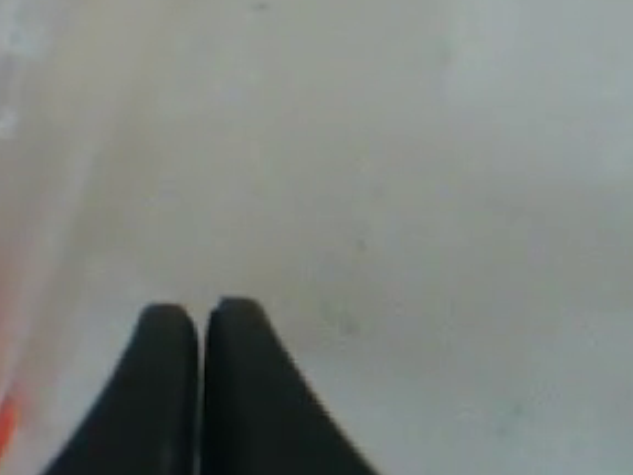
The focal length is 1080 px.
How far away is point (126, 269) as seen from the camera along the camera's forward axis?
138 millimetres

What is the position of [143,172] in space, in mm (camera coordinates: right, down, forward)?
(-22, -8, 135)

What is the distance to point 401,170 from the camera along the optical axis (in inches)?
5.26

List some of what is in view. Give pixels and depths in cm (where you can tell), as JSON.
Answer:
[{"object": "bin floor", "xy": [563, 119], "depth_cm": 13.1}, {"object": "clear capped tube", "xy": [3, 75]}]

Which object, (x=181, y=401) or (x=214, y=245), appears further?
(x=214, y=245)

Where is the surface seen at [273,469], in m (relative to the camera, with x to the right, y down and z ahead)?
(-0.003, 0.017, 0.086)

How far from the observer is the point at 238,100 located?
0.432 feet

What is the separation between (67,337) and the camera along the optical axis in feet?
0.464

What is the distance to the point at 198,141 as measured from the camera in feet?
0.437

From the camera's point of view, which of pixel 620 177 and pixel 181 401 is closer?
pixel 181 401

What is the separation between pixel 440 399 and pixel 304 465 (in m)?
0.057

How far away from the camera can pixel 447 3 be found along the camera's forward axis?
0.128m

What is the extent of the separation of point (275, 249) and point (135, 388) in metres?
0.043

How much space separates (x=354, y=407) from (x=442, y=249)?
0.077 feet

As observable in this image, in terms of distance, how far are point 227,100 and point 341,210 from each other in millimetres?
20

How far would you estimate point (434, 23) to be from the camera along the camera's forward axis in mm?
128

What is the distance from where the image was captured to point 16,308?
14.0cm
